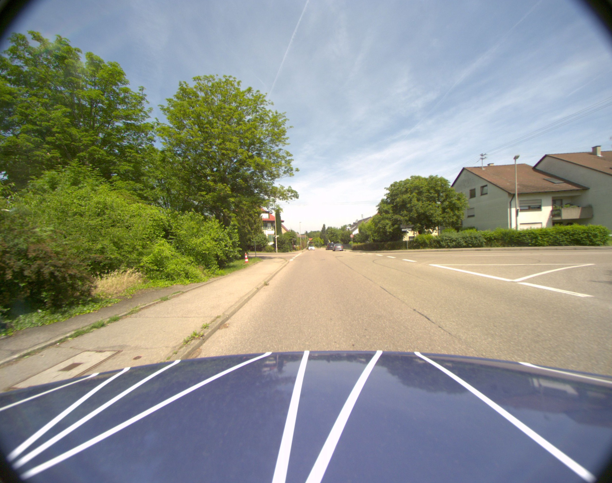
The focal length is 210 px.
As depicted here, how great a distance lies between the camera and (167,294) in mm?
6343

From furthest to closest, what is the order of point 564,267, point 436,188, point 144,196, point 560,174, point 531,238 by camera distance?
point 560,174 > point 436,188 > point 531,238 > point 144,196 > point 564,267

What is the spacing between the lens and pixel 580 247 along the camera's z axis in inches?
690

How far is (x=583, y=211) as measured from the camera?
24038 mm

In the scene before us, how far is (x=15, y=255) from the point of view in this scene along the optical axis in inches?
139

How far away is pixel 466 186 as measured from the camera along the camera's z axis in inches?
1269

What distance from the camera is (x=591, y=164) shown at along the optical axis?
24.7m

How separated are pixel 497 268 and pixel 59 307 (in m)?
14.3

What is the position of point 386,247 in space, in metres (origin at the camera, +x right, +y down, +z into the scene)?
(10.22, 0.53, 27.55)

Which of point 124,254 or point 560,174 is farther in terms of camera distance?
point 560,174

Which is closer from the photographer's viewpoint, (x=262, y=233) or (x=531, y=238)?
(x=531, y=238)

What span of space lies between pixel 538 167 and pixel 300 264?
37228 millimetres

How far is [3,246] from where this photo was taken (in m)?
3.42

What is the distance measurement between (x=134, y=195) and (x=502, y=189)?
37020mm

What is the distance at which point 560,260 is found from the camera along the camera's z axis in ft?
36.9

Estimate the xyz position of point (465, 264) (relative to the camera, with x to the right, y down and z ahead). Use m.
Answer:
(8.32, 1.11, 11.32)

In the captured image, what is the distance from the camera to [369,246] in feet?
102

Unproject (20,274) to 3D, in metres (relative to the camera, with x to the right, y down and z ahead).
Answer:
(-4.76, 0.51, 3.57)

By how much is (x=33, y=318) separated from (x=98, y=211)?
4.89 metres

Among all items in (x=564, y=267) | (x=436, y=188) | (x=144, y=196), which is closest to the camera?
(x=564, y=267)

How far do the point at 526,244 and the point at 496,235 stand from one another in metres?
2.26

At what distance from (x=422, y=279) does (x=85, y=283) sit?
993 cm

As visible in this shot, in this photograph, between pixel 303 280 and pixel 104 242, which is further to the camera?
pixel 303 280
